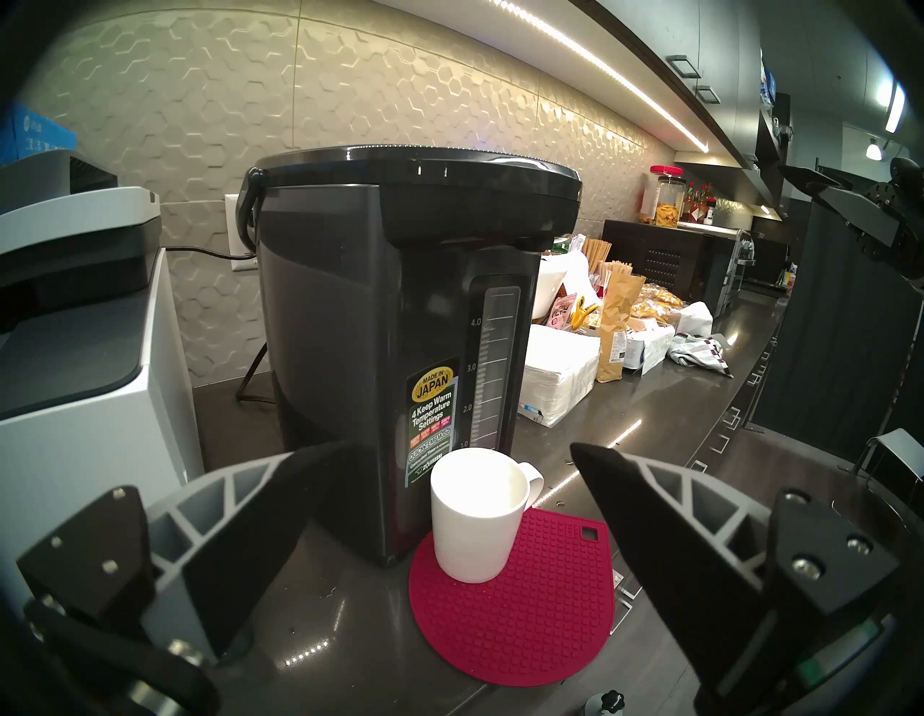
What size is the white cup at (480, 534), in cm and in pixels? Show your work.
Actual span ≈ 11.4 cm
Opposite edges: (480, 448), (480, 582)
Apparent span = 582 − 448 = 134 px
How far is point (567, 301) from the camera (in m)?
0.731
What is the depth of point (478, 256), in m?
0.244
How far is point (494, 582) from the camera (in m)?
0.288
